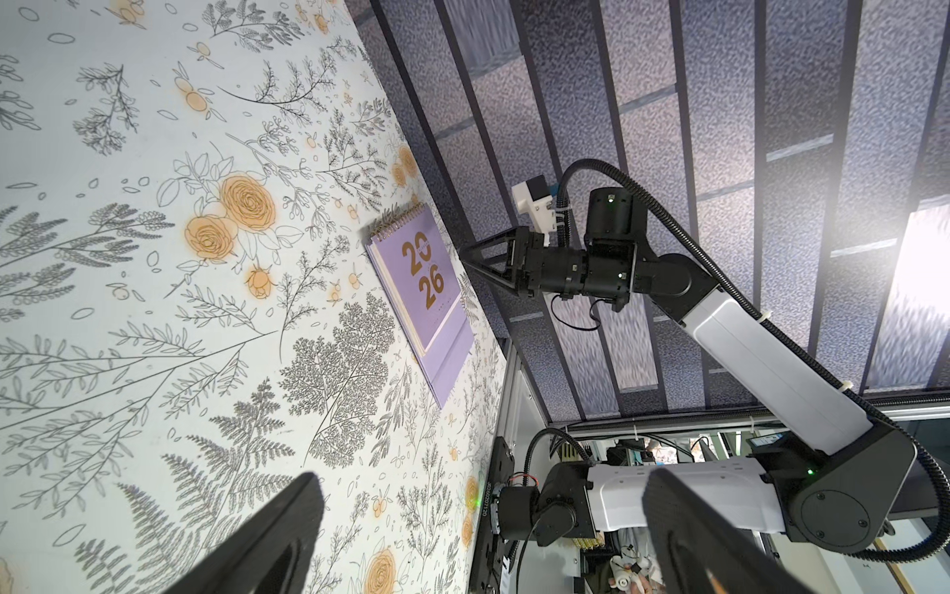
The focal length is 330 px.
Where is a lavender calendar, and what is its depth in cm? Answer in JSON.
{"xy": [407, 250], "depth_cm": 40.2}
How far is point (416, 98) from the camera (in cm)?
51.7
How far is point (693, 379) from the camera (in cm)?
70.2
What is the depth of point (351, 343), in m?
0.308
